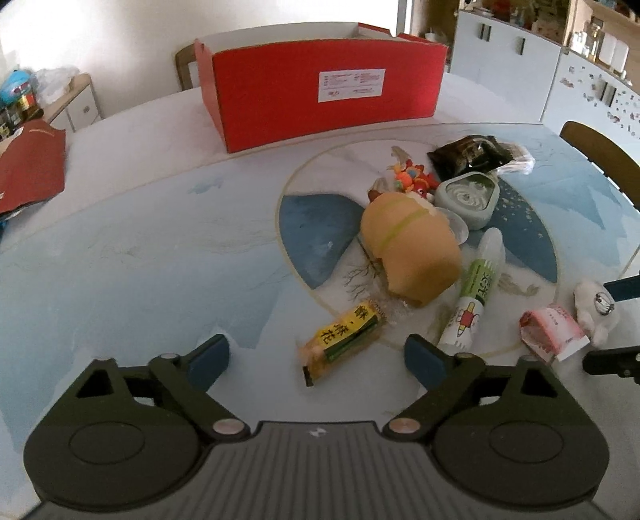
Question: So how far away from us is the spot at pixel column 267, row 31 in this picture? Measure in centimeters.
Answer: 35.0 cm

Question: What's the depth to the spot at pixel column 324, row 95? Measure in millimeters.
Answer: 274 mm

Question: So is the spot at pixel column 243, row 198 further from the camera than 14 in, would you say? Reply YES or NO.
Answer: NO

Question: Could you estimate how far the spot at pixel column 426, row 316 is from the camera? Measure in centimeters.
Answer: 16.9 cm

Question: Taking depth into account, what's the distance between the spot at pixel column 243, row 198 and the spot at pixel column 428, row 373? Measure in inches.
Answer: 7.6 in

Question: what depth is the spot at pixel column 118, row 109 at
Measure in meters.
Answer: 0.866 m

